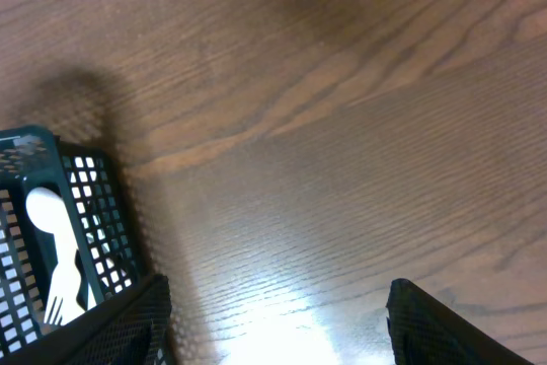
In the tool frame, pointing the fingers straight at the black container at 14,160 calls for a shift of 23 cm to the left and 3 cm down.
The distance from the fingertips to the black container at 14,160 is 30 cm.
